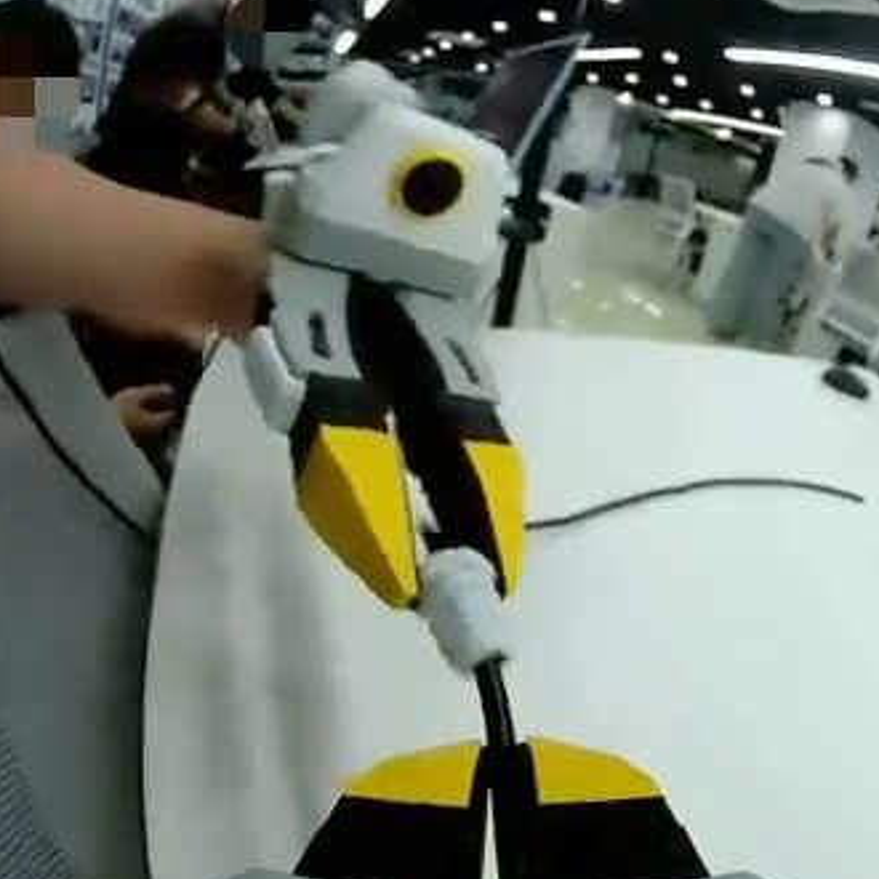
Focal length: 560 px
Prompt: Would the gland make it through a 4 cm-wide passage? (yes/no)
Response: yes

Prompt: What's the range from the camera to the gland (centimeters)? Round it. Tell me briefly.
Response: 13 cm, roughly.

